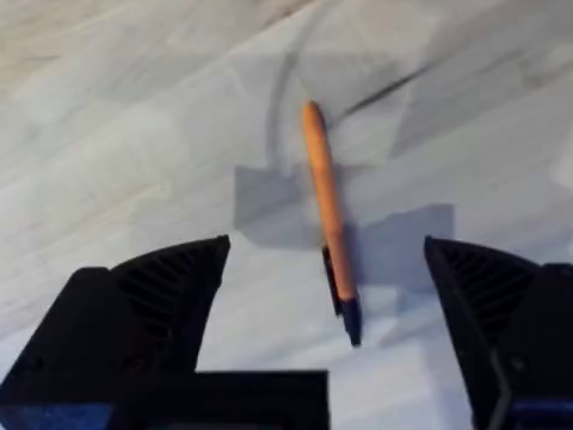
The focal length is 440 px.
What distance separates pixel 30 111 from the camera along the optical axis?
0.917 ft

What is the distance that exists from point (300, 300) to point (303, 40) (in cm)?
15.3

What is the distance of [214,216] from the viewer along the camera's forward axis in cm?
27.2

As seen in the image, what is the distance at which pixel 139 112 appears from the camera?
26.4cm

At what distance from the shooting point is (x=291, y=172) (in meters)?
0.253

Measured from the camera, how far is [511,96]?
0.711 feet

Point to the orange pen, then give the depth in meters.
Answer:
(327, 220), 0.249 meters

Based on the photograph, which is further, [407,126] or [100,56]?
[100,56]

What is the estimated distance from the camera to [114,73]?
0.855 ft

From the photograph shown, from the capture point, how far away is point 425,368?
271 mm

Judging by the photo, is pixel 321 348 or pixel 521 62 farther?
pixel 321 348

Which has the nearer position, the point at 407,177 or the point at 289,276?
the point at 407,177

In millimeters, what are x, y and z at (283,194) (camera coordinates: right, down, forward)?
(-1, -12, 258)

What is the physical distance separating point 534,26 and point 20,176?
0.312 metres

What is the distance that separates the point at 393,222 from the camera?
0.817ft

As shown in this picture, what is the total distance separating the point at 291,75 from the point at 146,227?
0.132m

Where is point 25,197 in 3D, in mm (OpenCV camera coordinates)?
(-168, -11, 298)

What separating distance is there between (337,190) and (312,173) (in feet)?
0.057
